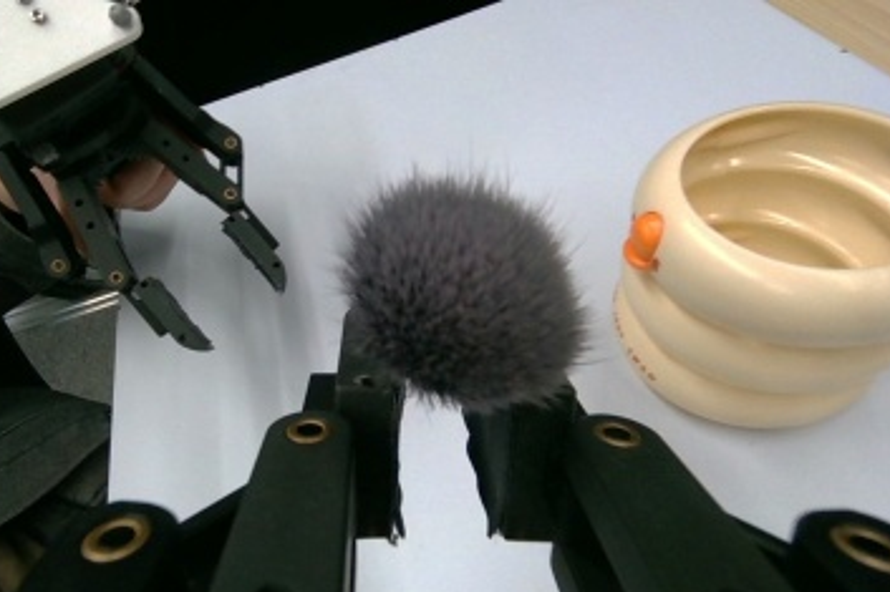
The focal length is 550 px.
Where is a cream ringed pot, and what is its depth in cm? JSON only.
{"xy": [777, 265], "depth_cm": 16.7}
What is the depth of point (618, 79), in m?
0.384
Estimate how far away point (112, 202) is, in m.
0.268
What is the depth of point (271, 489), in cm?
6.2
